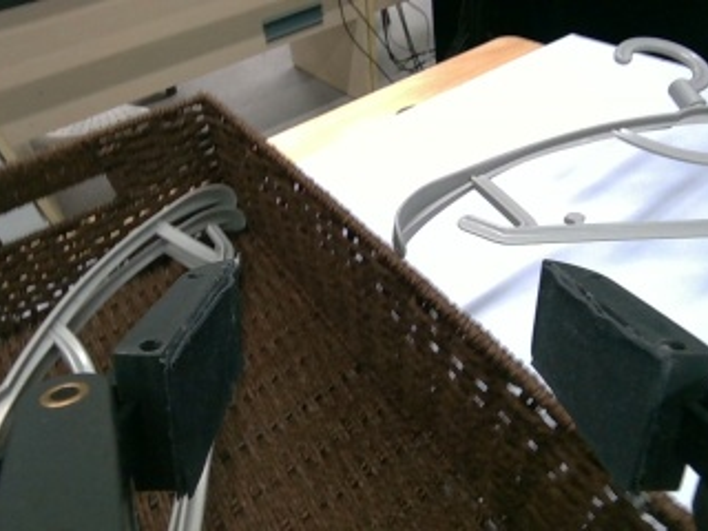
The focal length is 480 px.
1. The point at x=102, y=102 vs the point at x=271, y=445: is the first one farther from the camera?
Yes.
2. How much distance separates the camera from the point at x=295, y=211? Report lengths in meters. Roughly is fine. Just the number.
0.28
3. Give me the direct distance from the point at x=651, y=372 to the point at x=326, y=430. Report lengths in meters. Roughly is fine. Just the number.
0.22
